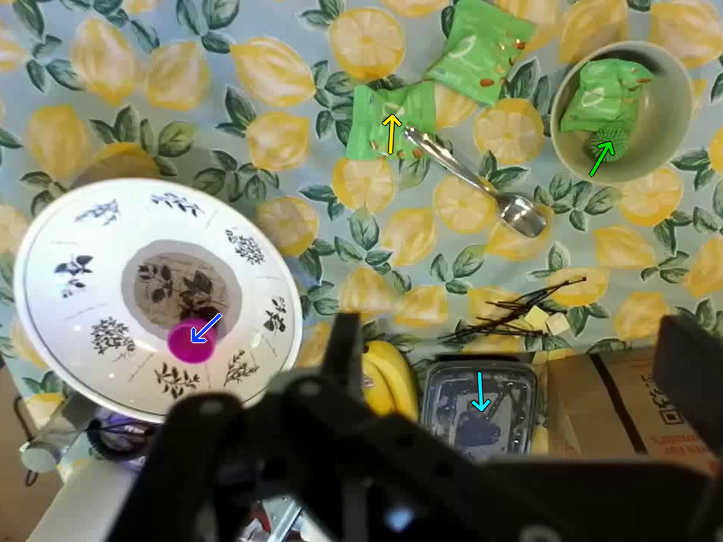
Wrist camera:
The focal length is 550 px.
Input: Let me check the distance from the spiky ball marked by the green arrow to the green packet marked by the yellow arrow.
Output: 23.8 cm.
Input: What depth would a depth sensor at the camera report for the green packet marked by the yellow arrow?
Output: 60.0 cm.
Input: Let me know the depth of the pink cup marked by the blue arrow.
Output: 71.5 cm.
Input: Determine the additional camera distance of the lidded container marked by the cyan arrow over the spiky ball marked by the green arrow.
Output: 13.3 cm.
